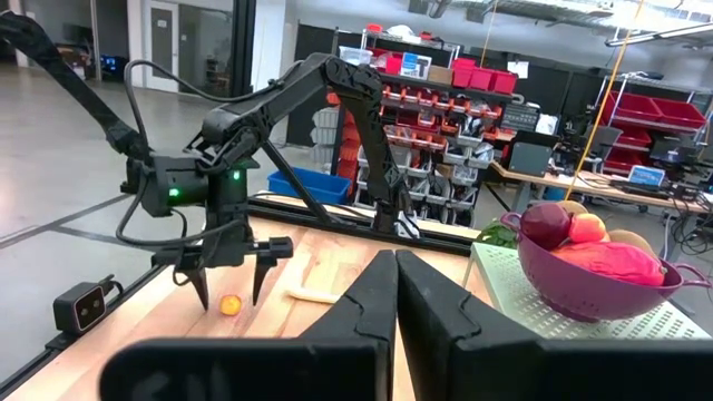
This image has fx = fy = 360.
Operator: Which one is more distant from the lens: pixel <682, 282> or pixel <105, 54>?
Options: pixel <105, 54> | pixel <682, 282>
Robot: pixel <105, 54>
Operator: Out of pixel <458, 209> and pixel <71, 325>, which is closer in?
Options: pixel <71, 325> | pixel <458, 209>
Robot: pixel <71, 325>
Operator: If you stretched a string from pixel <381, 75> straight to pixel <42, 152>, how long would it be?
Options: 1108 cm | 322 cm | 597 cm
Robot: 322 cm
